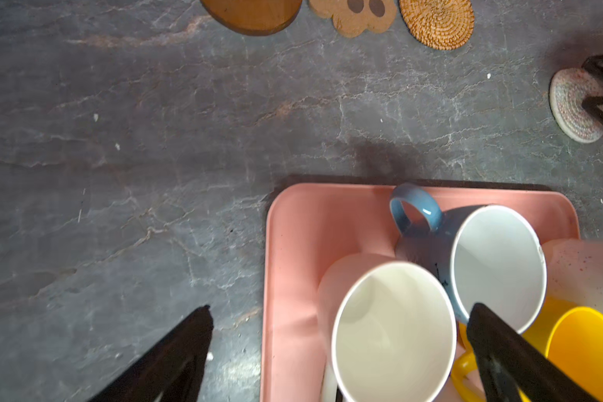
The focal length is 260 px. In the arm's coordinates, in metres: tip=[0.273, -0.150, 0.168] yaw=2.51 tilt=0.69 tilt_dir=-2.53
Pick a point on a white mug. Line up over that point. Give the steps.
White mug: at (393, 334)
Spot straight below the gripper: (293, 261)
Offset right in the image ≈ 0.075 m
Offset up in the image ≈ -0.049 m
Image right, in the arm's axes = (cos(yaw), sin(yaw)) = (cos(2.51), sin(2.51)) = (-0.807, 0.590)
Image up, in the arm's axes = (-sin(yaw), cos(yaw)) = (-0.590, -0.807)
Move = offset right × image right + offset up × image up = 0.075 × (-0.807, 0.590) + (-0.049) × (-0.590, -0.807) = (-0.032, 0.084) m
Goal = tip + move = (0.273, -0.150) + (-0.032, 0.084) = (0.241, -0.066) m
Length of the move = √((-0.032)² + 0.084²) = 0.090 m
Lined up to begin with (within 0.02 m)? 0.090 ≥ 0.02, so no
